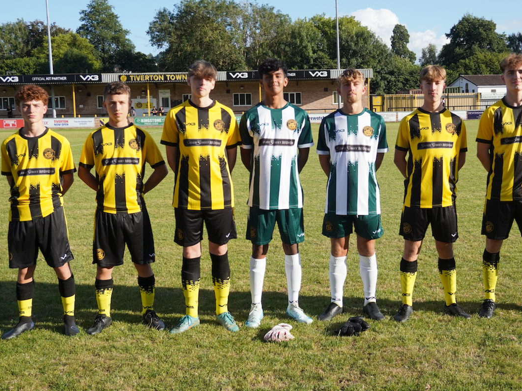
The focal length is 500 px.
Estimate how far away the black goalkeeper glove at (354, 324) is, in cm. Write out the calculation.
Opposite edges: (338, 335), (363, 317)
Actual size ≈ 24.0 cm
Size in pixels = √((363 - 338)² + (335 - 317)²) = 31 px
Depth = focal length · actual size / size in pixels = 500 · 24.0 / 31 = 387.1 cm
